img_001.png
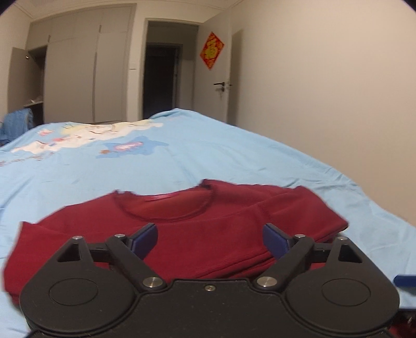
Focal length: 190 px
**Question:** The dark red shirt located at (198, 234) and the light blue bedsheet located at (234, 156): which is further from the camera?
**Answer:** the light blue bedsheet

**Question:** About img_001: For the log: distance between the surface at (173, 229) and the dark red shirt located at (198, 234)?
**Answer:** about 0.033 m

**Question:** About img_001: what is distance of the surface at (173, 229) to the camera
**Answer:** about 0.246 m

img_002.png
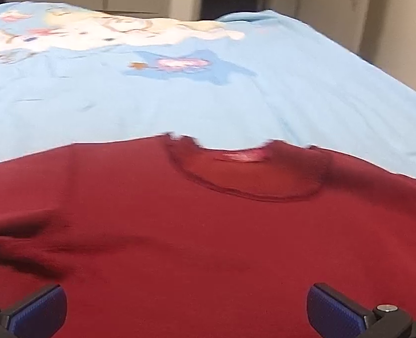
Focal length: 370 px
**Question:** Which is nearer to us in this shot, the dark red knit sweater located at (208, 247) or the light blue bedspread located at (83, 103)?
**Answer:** the dark red knit sweater

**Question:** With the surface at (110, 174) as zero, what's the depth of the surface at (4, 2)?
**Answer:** about 2.181 m

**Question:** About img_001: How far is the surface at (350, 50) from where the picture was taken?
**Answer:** about 0.965 m

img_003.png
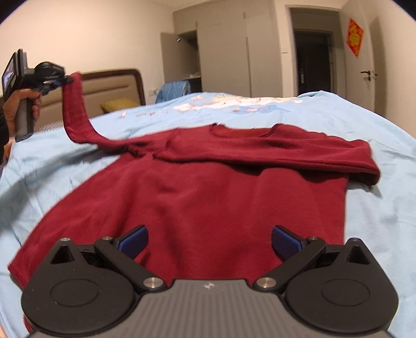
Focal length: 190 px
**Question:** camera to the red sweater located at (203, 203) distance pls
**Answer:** about 0.195 m

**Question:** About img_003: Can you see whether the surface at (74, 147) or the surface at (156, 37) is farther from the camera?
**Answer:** the surface at (156, 37)

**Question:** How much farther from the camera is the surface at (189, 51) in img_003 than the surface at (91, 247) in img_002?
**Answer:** 2.963 m

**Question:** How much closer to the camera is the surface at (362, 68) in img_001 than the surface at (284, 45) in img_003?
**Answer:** 1.255 m

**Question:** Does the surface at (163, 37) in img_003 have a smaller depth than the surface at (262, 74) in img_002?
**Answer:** no

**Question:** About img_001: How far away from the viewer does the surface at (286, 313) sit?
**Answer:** about 0.048 m

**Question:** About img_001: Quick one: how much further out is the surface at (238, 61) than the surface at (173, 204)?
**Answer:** about 2.024 m

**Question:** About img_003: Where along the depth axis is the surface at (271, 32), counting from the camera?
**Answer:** about 2.171 m

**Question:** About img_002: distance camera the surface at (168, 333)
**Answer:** about 0.200 m

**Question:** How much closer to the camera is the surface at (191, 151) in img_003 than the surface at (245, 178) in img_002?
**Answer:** 0.061 m

